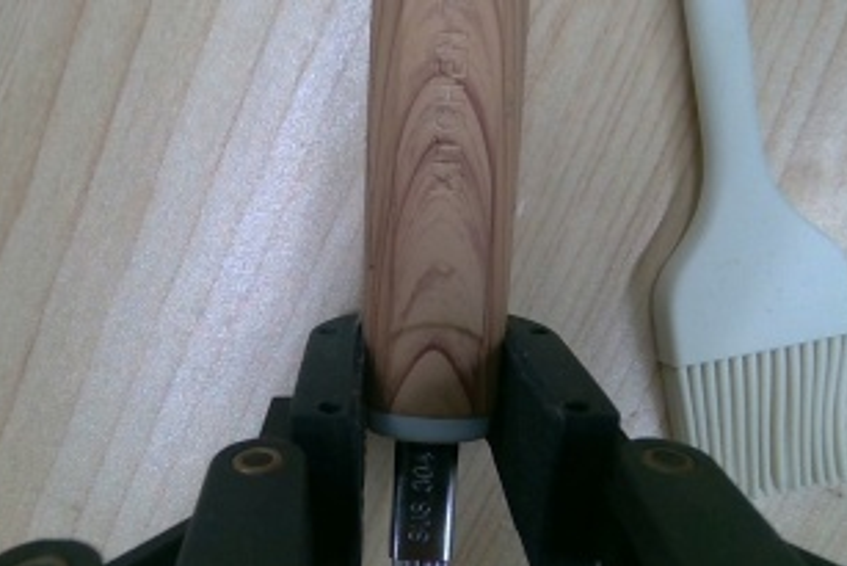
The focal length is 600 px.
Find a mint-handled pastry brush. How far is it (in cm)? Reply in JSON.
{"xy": [757, 318], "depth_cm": 10.0}
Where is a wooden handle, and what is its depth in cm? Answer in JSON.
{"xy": [442, 208], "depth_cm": 7.9}
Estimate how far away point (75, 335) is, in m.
0.11
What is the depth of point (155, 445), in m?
0.11
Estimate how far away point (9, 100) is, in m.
0.10
